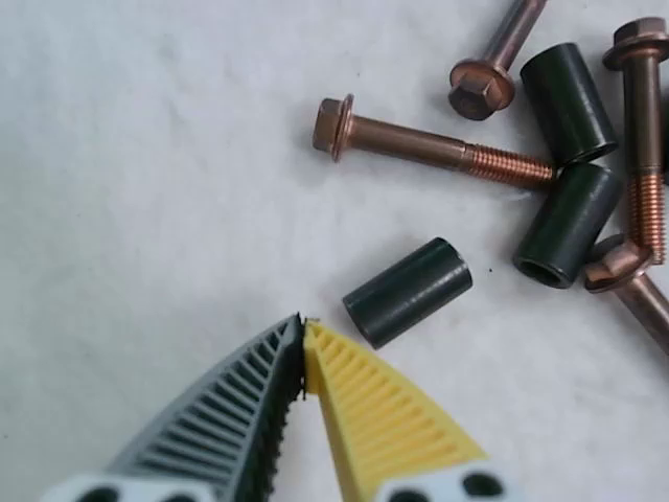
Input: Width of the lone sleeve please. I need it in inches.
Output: Around 0.7 inches across.
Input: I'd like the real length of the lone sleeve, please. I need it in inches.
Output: 1.5 inches end to end.
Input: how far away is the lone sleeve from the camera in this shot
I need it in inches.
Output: Estimated at 5.5 inches.
